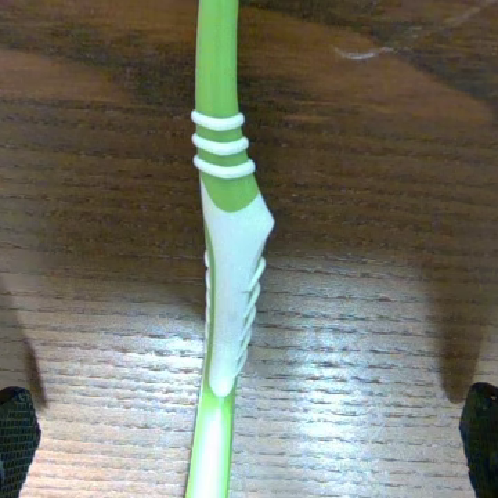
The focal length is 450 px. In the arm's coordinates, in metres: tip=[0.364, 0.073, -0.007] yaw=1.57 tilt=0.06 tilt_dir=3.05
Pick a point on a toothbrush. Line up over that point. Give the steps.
Toothbrush: at (240, 222)
Going straight down, the gripper lands at: (234, 405)
Gap right in the picture ~ 0.001 m
Gap up in the picture ~ 0.045 m
Picture right, in the arm's axes = (cos(yaw), sin(yaw)) = (cos(1.57), sin(1.57)) = (0.001, 1.000)
Picture up, in the arm's axes = (-sin(yaw), cos(yaw)) = (-1.000, 0.001)
Move = gap right * picture right + gap up * picture up = 0.001 * (0.001, 1.000) + 0.045 * (-1.000, 0.001) = (-0.045, 0.001) m
New position = tip + move = (0.364, 0.073) + (-0.045, 0.001) = (0.319, 0.074) m
Length of the move = sqrt((-0.045)**2 + 0.001**2) = 0.045 m
Already lined up (within 0.02 m)? 0.045 >= 0.02, so no
